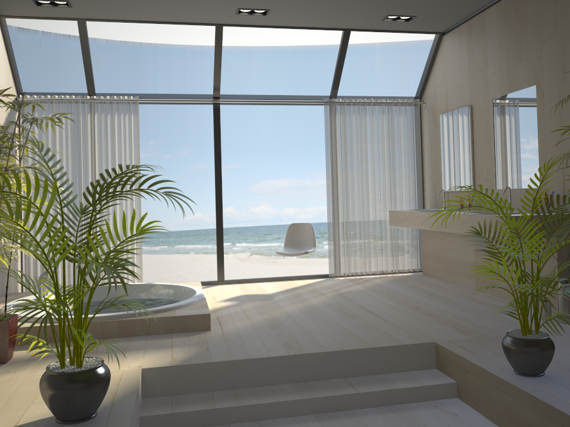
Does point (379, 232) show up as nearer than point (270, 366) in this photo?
No

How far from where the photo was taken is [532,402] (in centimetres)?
265

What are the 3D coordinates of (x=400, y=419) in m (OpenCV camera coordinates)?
(0.63, 1.12, 3.10)

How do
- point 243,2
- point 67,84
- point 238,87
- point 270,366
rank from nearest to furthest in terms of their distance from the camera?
point 270,366, point 243,2, point 67,84, point 238,87

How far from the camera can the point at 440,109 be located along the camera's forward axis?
6.27m

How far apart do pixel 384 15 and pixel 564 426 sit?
4194 mm

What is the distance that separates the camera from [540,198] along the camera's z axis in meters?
3.02

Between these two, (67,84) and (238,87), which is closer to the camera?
(67,84)

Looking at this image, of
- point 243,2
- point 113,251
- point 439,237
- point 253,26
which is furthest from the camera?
point 439,237

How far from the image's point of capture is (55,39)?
48.7ft

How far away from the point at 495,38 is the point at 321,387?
11.9ft

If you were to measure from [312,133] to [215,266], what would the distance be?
16.0 ft

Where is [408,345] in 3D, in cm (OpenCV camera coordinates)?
(79, 84, 360)

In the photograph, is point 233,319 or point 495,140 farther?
point 495,140

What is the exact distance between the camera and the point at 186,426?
3.07 meters

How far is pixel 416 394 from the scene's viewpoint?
3325 millimetres

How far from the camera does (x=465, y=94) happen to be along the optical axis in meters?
5.72

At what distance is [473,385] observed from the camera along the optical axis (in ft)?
10.5

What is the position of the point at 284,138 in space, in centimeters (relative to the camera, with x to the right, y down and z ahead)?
(-1, -225, 1669)

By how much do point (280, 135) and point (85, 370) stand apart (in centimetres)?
1454

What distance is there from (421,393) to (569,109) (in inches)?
97.3

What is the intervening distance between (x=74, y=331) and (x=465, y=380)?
7.12 ft

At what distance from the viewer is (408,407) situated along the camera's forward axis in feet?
10.7
